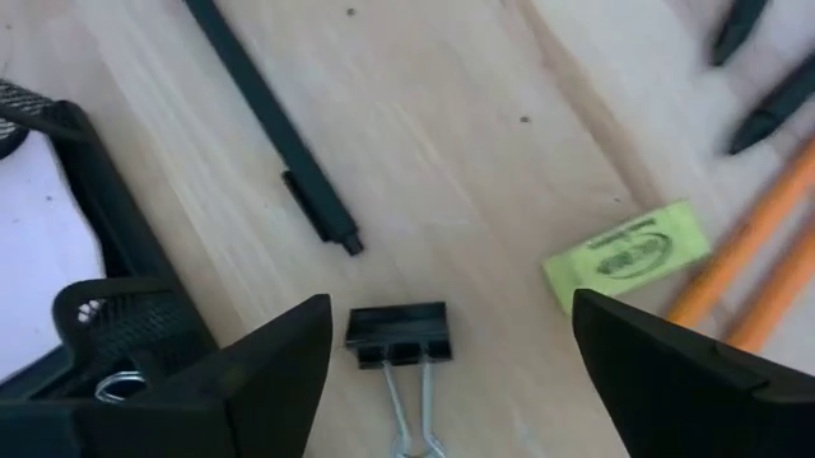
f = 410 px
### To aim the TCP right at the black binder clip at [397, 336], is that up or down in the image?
down

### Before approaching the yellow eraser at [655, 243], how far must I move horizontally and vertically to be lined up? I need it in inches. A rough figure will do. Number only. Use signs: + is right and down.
+3, +0

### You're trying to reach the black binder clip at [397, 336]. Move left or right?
left

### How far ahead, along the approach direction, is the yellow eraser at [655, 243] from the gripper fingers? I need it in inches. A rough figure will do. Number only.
1

